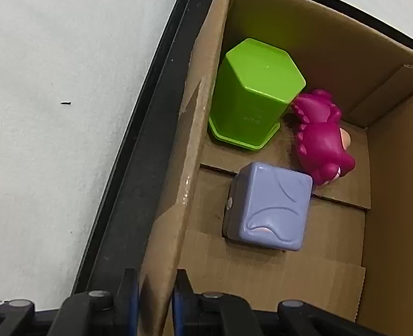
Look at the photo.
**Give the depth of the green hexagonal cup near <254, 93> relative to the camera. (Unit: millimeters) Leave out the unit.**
201

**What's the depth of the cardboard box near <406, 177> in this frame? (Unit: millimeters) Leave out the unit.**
220

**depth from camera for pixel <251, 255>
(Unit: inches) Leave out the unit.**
9

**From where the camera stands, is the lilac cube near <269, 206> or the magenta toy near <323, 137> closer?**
lilac cube

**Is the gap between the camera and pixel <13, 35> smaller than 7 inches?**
no

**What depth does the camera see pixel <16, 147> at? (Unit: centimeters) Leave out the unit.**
22

